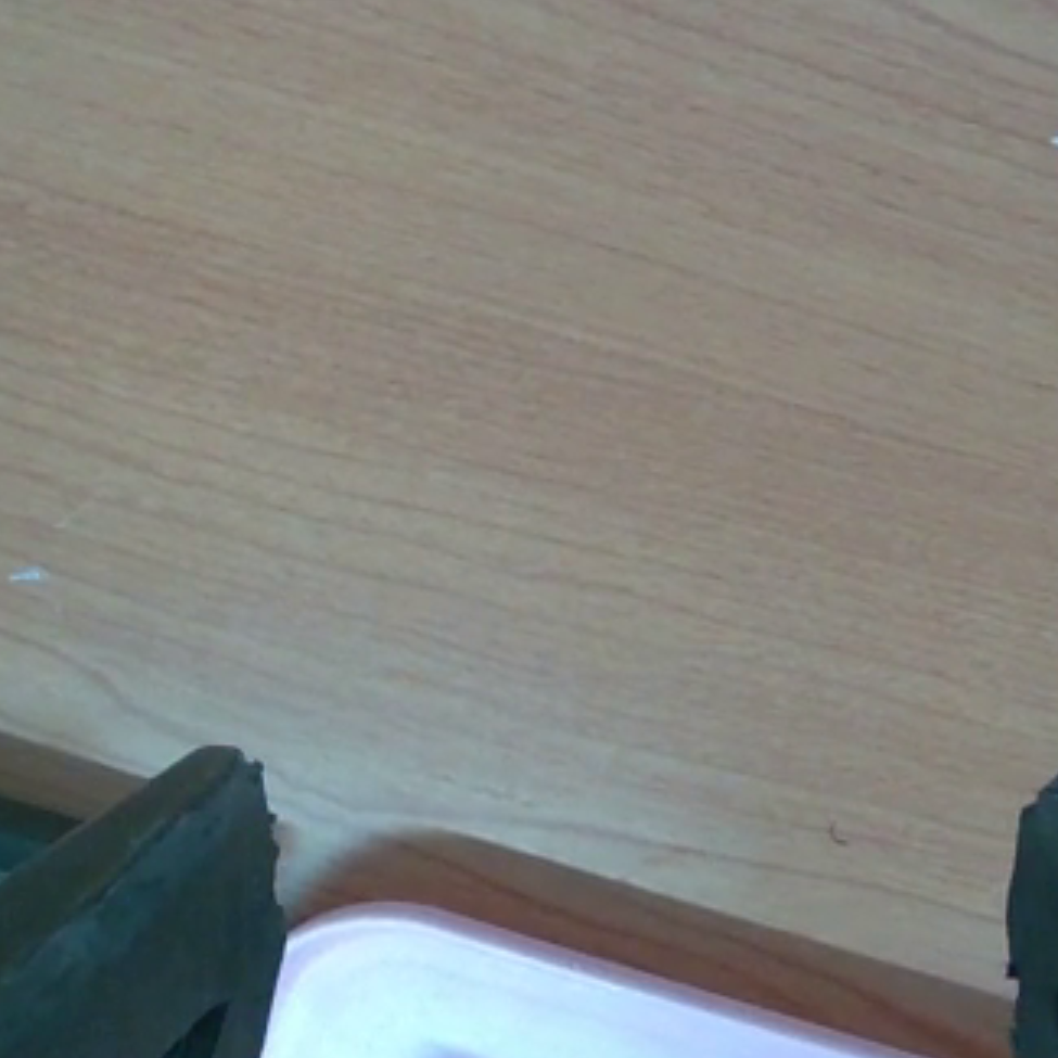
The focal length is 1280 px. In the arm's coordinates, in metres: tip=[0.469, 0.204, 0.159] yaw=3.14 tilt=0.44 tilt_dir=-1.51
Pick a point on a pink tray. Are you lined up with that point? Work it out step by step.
Pink tray: pixel (411, 1017)
Going straight down, the gripper lands at: (681, 552)
Gap right in the picture ≈ -0.051 m
Gap up in the picture ≈ -0.089 m
Picture right, in the arm's axes = (cos(yaw), sin(yaw)) = (cos(3.14), sin(3.14)) = (-1.000, 0.002)
Picture up, in the arm's axes = (-sin(yaw), cos(yaw)) = (-0.002, -1.000)
Move = gap right * picture right + gap up * picture up = -0.051 * (-1.000, 0.002) + (-0.089) * (-0.002, -1.000) = (0.051, 0.089) m
Goal = tip + move = (0.469, 0.204) + (0.051, 0.089) = (0.520, 0.293) m
Length of the move = sqrt(0.051^2 + 0.089^2) = 0.103 m
Lined up (within 0.02 m)? 0.103 >= 0.02, so no
